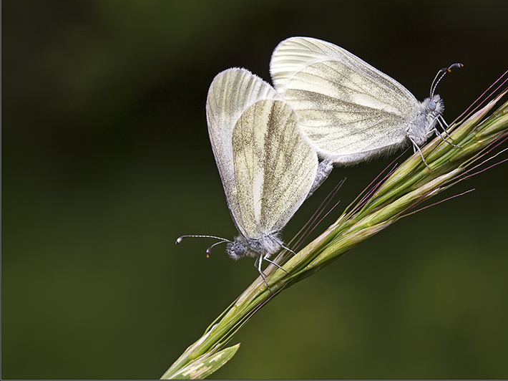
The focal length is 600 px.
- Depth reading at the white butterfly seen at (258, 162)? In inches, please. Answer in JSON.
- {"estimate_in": 3.1}
